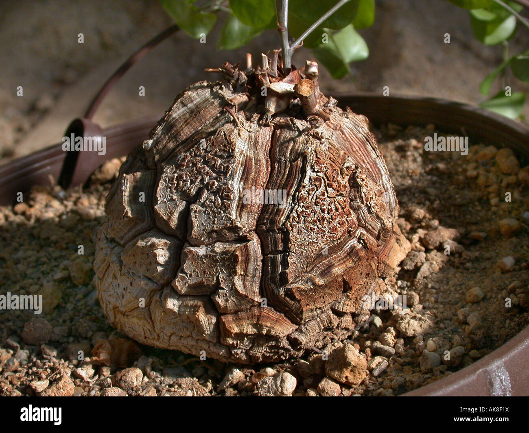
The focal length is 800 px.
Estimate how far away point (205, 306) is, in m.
0.264
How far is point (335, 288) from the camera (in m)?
0.267
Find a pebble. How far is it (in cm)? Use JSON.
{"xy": [276, 385], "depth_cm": 26.9}
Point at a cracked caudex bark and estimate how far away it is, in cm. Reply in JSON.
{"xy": [237, 239], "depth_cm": 26.1}
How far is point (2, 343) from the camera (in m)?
0.301
